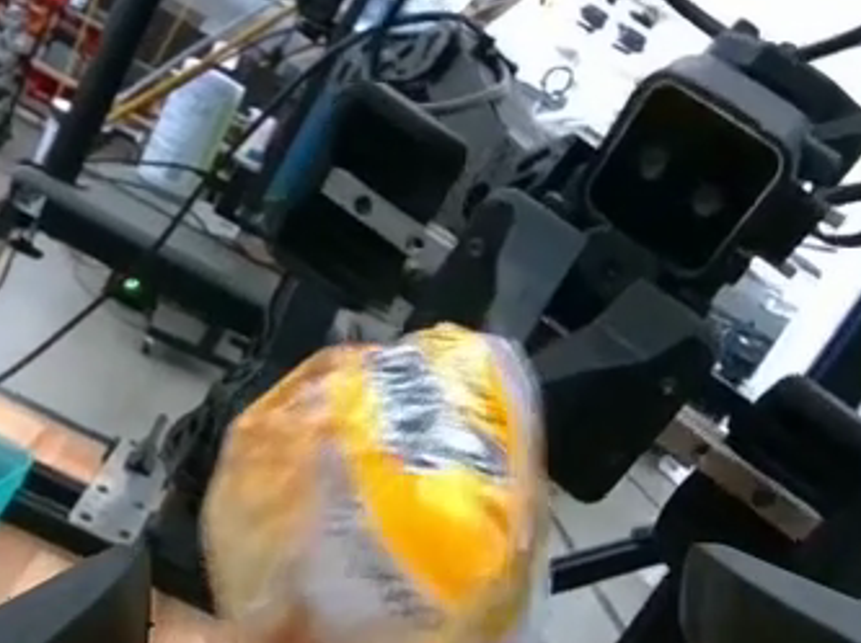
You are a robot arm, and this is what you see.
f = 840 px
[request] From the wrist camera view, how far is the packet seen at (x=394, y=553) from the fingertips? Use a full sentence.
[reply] The distance from the fingertips to the packet seen at (x=394, y=553) is 11 mm.
